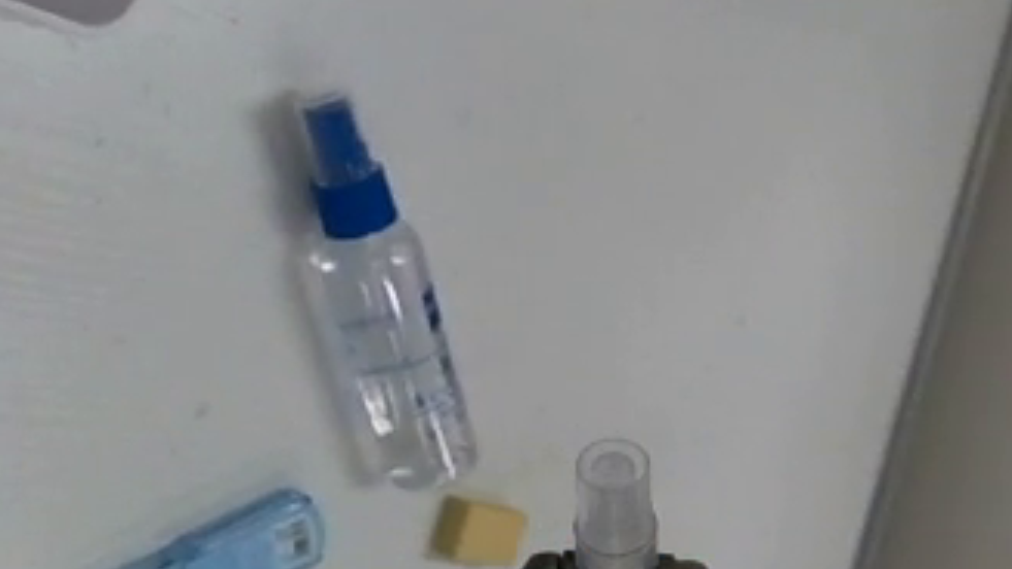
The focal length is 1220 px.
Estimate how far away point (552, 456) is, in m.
0.48
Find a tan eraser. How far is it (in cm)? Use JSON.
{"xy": [475, 530], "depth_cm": 44.1}
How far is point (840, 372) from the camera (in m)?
0.64
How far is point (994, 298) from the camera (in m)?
0.75
